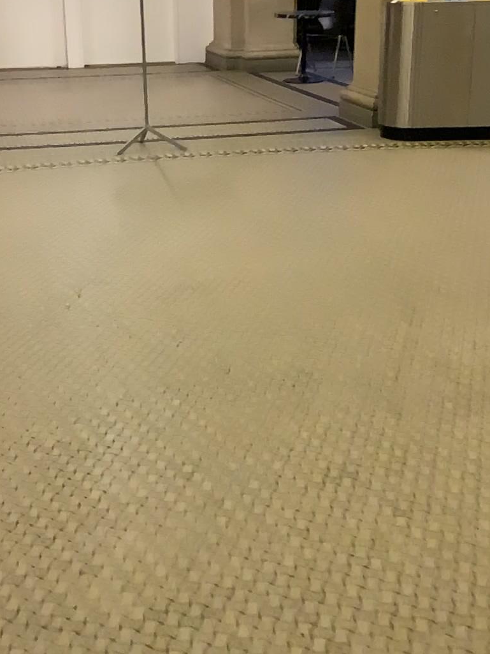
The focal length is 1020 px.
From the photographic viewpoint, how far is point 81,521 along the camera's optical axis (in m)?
2.57

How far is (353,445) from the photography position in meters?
2.95

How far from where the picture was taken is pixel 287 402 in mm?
3208

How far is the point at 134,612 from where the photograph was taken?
2.23 meters

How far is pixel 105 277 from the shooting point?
4317 millimetres

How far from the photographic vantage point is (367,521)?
257 cm

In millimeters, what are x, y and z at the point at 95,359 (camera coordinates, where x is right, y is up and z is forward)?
(-516, -111, 3515)

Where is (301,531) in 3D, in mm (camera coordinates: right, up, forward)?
(137, -499, 2538)

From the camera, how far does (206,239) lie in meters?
4.83

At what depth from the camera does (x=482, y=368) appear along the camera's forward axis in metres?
3.45

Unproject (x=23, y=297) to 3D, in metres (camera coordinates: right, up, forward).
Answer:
(-0.90, 0.12, 4.09)

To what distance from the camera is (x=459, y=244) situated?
4.77 m
